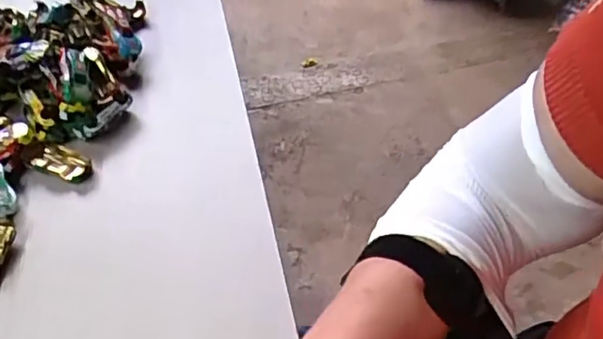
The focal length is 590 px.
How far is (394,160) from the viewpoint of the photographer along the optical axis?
60.38 inches

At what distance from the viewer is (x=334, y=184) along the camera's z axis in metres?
1.465

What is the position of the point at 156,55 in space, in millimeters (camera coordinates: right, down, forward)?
(-166, -130, 676)

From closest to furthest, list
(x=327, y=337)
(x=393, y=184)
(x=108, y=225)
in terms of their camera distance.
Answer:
(x=327, y=337) → (x=108, y=225) → (x=393, y=184)

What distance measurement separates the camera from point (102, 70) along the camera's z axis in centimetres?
58.8

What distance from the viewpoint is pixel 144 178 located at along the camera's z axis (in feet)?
1.742

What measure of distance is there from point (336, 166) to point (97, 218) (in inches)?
41.53

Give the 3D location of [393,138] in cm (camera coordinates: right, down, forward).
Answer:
(24.5, -8.3, 158.8)

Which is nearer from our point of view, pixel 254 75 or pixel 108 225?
pixel 108 225

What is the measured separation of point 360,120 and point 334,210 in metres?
0.347

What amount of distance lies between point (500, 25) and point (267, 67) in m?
0.784

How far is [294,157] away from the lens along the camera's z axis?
1534 millimetres

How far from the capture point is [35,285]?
1.486ft

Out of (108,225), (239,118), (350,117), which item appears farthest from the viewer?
(350,117)

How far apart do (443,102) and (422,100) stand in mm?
58

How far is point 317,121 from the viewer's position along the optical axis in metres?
1.657

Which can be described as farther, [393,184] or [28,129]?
[393,184]

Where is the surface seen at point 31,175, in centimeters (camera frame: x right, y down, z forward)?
(-23.8, 0.5, 52.0)

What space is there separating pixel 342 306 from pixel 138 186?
0.293 meters

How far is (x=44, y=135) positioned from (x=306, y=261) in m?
0.831

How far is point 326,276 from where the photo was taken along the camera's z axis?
127.7cm

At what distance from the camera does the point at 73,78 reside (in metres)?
0.540

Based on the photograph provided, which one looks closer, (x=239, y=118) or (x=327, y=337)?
(x=327, y=337)
